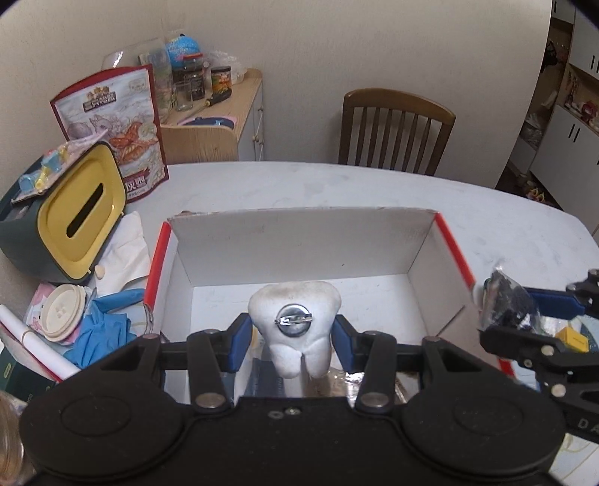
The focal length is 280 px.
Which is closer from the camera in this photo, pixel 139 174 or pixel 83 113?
pixel 83 113

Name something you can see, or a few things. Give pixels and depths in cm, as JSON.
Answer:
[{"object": "white tooth-shaped plush", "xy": [296, 322], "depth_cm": 13.8}, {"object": "yellow-faced tissue holder", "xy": [71, 221], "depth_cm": 26.3}, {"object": "pale counter", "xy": [505, 224], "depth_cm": 42.9}]

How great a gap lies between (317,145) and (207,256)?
97.8 cm

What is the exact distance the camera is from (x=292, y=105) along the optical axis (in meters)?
0.982

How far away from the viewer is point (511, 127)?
951 millimetres

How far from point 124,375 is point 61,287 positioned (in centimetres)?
32.9

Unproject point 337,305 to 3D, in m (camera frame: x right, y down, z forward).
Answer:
(0.024, 0.028, 0.151)

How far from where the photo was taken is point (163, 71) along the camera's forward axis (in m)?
0.542

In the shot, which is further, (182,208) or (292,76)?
(292,76)

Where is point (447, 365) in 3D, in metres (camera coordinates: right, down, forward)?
(0.053, 0.038, 0.080)

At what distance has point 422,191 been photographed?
470mm

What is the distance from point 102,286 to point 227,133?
342mm

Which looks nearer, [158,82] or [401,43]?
[158,82]

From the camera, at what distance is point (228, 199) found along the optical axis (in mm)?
430

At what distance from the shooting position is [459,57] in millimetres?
756

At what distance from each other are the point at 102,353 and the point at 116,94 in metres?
0.348

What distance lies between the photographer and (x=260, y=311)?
14.4cm

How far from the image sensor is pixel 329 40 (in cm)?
77.7
